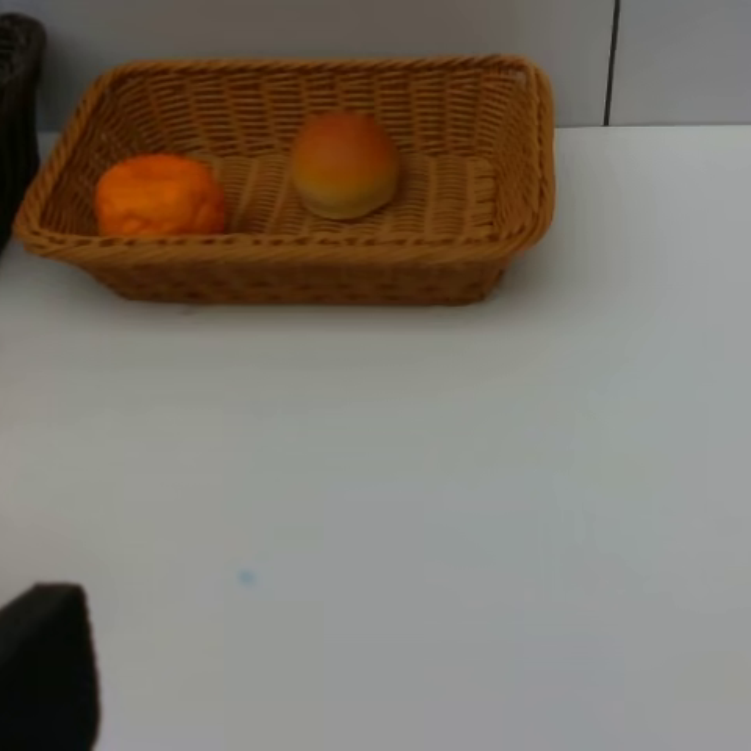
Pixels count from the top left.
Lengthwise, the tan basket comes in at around 0.291 m.
